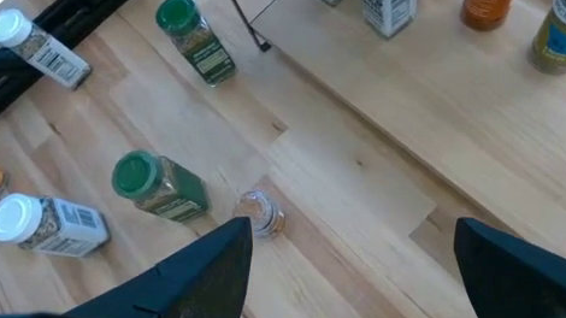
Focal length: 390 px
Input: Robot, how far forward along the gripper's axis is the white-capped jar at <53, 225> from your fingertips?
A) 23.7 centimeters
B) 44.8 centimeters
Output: A
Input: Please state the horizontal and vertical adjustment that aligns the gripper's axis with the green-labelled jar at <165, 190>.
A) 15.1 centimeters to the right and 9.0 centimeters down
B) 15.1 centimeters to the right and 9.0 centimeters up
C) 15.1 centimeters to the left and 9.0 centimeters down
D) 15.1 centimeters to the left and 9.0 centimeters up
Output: C
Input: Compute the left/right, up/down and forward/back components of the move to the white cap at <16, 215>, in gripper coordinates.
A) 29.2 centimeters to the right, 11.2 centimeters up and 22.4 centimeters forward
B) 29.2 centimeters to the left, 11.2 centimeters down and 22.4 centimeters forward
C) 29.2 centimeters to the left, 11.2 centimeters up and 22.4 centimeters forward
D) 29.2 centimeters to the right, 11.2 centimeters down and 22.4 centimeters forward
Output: B
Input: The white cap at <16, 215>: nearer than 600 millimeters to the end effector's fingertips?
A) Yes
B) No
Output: A
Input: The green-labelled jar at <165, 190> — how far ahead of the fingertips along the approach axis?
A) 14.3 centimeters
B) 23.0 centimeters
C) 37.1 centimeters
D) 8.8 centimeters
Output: B
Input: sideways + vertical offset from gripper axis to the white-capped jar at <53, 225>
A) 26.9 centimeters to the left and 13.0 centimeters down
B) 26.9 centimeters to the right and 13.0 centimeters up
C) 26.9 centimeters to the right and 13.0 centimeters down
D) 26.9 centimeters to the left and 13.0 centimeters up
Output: A
